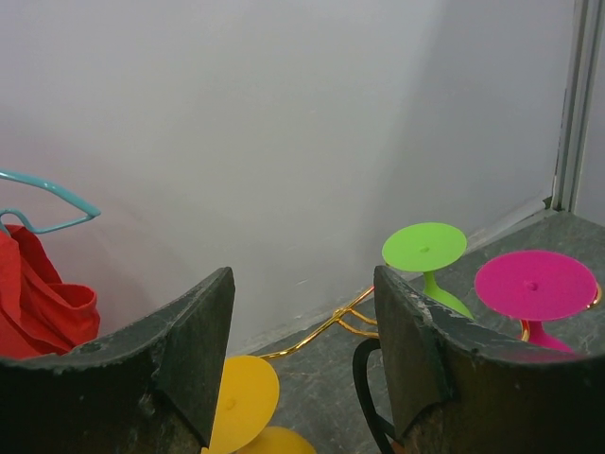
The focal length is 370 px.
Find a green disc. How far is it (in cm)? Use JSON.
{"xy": [427, 246], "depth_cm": 34.4}
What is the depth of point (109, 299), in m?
0.516
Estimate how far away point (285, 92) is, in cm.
47.7
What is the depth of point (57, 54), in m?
0.384
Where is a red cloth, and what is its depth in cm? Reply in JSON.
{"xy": [49, 316], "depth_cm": 35.3}
